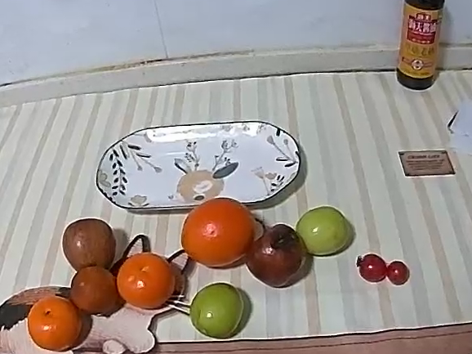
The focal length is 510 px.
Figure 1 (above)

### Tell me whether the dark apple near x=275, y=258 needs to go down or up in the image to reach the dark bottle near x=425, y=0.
up

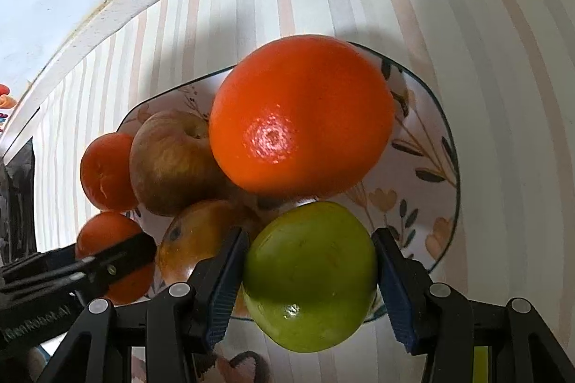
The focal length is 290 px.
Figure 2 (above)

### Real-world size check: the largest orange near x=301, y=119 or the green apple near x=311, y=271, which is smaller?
the green apple

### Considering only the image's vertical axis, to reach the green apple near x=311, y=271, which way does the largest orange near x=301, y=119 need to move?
down

